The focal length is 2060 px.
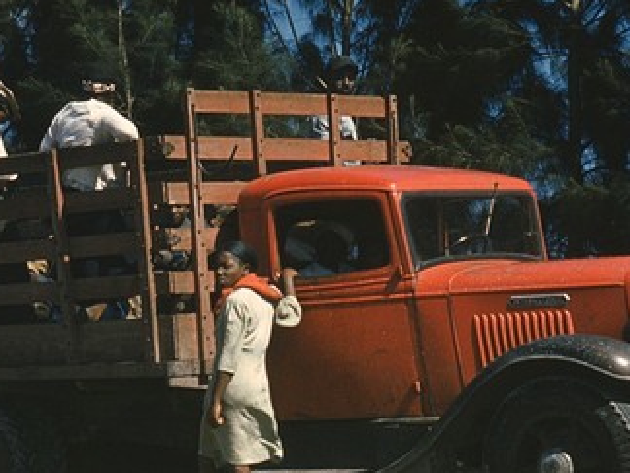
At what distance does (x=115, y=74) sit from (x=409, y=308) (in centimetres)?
1532

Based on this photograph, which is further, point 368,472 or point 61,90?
point 61,90

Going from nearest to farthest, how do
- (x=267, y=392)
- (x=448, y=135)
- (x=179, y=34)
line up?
1. (x=267, y=392)
2. (x=448, y=135)
3. (x=179, y=34)

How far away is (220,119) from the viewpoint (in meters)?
23.5

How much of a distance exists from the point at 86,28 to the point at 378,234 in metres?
15.4

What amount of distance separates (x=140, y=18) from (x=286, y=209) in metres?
15.5

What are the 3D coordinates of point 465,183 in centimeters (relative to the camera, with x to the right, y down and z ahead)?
(91, -32, 1257)

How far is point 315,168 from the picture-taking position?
41.5ft

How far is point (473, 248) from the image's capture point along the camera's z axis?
12433 mm

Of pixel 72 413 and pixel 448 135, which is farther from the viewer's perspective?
pixel 448 135

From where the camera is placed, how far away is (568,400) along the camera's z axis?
10.8 meters

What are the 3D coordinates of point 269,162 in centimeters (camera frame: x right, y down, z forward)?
(-30, -48, 1350)

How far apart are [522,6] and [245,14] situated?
12.0 ft

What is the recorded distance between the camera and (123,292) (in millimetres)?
12423

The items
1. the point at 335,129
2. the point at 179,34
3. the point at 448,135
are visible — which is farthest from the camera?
the point at 179,34

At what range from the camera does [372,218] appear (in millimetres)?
12055

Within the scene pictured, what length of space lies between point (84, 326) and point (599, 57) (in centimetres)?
1190

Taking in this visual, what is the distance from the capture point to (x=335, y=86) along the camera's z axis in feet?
45.5

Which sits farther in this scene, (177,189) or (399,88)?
(399,88)

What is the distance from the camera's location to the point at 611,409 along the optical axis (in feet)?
35.1

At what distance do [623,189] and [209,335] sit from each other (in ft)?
31.4

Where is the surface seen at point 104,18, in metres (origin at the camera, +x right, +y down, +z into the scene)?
(-2.81, -2.91, 27.34)

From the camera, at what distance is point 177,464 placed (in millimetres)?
14505
